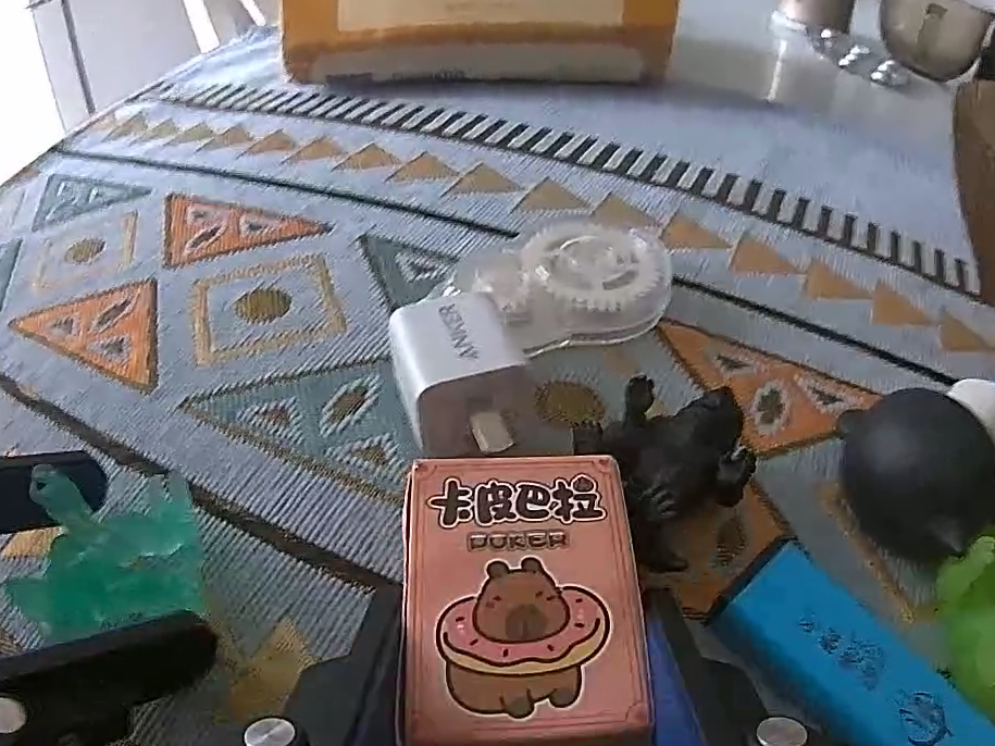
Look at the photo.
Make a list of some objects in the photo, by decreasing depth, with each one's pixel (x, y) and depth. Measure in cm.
- clear plastic tape dispenser: [566, 283], 17.9 cm
- white charger adapter: [465, 386], 13.8 cm
- black toy figure: [669, 467], 13.2 cm

